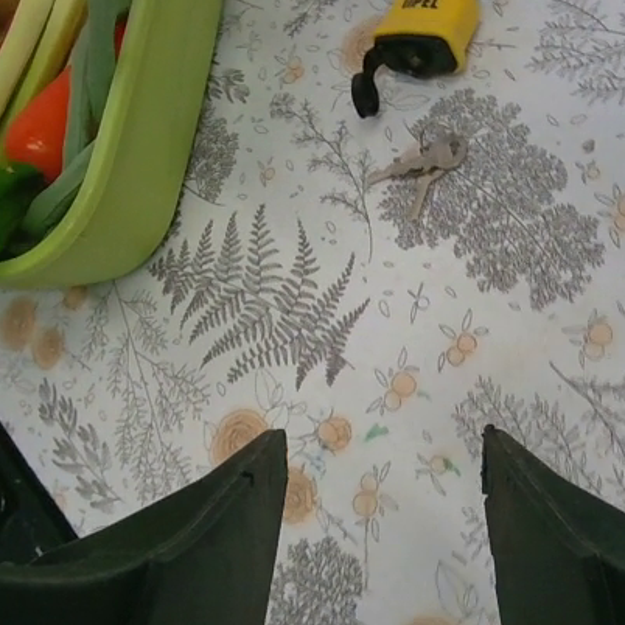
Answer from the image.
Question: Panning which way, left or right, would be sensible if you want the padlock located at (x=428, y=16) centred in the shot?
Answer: right

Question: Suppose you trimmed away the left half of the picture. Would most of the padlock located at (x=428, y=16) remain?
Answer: yes

